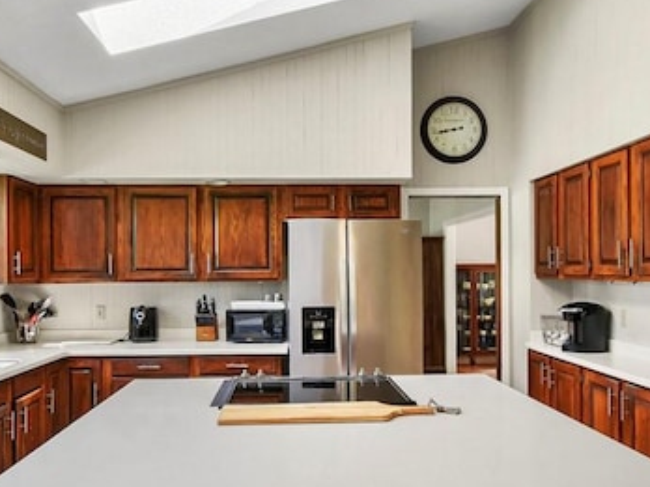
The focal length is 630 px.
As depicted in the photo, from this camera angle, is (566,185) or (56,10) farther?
(566,185)

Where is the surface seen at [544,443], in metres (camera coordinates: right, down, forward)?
(0.55, 0.51, 1.64)

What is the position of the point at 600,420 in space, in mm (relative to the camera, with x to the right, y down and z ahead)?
(1447, 942, 3475)

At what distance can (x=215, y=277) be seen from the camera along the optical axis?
430 centimetres

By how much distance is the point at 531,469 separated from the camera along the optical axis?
56.1 inches

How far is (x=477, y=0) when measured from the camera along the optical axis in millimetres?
4267

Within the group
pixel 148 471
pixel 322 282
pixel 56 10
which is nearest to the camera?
pixel 148 471

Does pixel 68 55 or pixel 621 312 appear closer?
pixel 68 55

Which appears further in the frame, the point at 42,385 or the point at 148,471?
the point at 42,385

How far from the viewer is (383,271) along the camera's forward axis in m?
4.09

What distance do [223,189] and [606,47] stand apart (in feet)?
8.10

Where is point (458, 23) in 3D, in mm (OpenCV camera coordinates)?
(941, -1577, 4639)

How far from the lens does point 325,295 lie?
4.04m

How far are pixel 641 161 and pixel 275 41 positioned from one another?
216 centimetres

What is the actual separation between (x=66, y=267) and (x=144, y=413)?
264 centimetres

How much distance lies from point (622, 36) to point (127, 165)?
3.01 meters

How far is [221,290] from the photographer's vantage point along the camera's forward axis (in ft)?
15.1

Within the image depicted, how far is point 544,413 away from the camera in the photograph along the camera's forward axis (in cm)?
200

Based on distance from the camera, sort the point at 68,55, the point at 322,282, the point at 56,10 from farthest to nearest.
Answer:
the point at 322,282, the point at 68,55, the point at 56,10

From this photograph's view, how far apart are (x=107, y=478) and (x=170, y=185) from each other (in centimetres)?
324

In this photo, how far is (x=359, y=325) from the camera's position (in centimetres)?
405

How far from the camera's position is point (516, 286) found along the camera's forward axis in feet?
16.4

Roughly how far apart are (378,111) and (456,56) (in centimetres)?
116
